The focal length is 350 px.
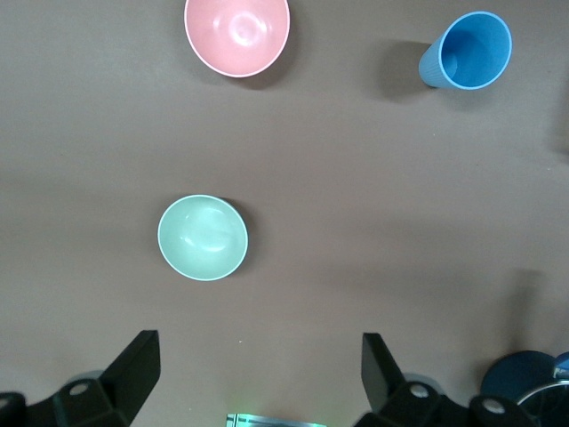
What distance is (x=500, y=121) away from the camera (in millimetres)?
511

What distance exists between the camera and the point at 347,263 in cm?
57.3

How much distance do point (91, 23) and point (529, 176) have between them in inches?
27.33

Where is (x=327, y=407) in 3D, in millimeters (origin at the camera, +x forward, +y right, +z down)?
(646, 77, 365)

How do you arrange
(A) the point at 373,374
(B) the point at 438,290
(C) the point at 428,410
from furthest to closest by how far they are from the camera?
1. (B) the point at 438,290
2. (A) the point at 373,374
3. (C) the point at 428,410

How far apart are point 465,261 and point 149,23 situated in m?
0.610

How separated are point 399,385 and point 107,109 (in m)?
0.556

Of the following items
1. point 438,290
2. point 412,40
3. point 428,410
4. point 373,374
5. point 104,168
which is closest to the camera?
point 428,410

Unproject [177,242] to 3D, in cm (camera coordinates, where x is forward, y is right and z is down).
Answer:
(54.2, -17.3, 4.3)

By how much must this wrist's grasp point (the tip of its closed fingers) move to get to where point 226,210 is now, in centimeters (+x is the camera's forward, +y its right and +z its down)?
(37.9, -8.4, -6.7)

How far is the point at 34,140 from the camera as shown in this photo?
1.749 ft

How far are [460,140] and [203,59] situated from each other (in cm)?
39.1

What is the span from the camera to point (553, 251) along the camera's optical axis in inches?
22.03

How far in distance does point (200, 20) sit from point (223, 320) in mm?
469

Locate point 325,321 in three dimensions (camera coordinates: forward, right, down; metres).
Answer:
(0.601, 0.068, 0.186)

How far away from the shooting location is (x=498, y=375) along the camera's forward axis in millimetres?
590

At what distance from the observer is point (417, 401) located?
0.324 ft

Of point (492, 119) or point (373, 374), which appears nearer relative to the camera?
point (373, 374)

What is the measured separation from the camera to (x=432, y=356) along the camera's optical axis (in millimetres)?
613

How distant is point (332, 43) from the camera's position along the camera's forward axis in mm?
489

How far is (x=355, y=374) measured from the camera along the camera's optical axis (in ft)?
2.053

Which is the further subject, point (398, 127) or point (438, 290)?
point (438, 290)

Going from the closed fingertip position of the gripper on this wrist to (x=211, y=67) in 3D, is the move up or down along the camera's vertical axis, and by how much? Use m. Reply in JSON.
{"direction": "up", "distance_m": 0.255}

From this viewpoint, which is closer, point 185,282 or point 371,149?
point 371,149

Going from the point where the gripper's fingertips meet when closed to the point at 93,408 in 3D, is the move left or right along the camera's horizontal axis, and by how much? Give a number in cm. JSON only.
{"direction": "left", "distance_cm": 4.4}

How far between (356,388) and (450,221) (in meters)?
0.348

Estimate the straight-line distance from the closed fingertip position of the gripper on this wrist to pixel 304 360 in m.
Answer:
0.503
